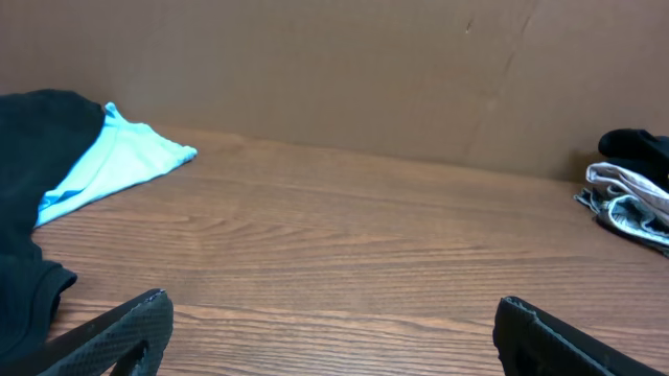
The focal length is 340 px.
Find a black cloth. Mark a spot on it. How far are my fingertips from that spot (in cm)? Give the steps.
Where the fingertips would meet: pixel (332, 308), depth: about 9.5 cm
Black cloth: pixel (635, 150), depth: about 57.7 cm
Forward = object depth - fingertip depth = 57.7 - 9.5 = 48.2 cm
Right of the fingertips: about 51.5 cm
Down from the fingertips: about -9.9 cm
Total distance = sqrt(forward^2 + right^2 + down^2) = sqrt(48.2^2 + 51.5^2 + (-9.9)^2) = 71.2 cm
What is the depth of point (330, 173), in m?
0.53
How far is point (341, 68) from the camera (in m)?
0.55
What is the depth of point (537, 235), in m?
0.50
